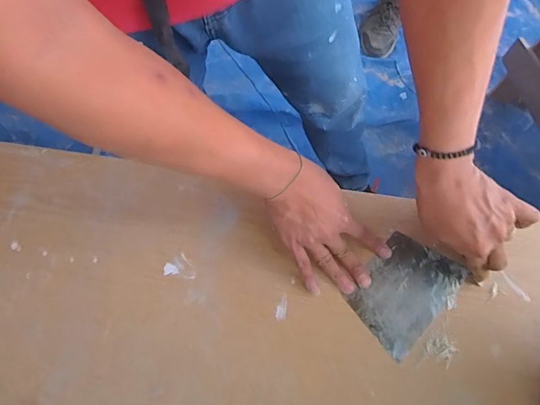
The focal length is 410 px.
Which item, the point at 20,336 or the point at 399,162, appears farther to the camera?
the point at 399,162

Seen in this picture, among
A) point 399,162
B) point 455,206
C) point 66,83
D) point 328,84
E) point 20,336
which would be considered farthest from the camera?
point 399,162

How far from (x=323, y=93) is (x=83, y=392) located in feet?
1.78

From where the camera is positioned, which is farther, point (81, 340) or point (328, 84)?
point (328, 84)

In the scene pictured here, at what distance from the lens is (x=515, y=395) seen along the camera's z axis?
452 mm

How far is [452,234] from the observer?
422mm

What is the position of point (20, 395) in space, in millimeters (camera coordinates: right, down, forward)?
(-289, 223, 479)

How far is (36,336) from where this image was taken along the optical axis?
50.7cm

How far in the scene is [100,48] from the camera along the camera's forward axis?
10.60 inches

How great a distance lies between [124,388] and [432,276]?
0.39 meters

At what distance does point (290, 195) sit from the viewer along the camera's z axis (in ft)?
1.45

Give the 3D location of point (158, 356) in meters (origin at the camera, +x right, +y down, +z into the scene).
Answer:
(-0.131, 0.181, 0.485)

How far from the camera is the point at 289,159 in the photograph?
42.4 cm

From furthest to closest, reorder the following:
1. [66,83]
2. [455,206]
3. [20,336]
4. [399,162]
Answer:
[399,162] > [20,336] > [455,206] > [66,83]

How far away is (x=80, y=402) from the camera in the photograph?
1.541 feet

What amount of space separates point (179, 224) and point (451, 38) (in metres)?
0.38

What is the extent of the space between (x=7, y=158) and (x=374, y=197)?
1.713ft

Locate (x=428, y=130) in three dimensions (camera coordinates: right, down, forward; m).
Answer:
(0.149, -0.068, 0.389)

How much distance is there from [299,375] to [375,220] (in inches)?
8.30

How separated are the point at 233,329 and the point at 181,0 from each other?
376mm

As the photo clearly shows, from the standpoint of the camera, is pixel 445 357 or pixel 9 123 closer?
pixel 445 357

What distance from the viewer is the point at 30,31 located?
231 mm

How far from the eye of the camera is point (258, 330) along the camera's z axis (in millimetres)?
492
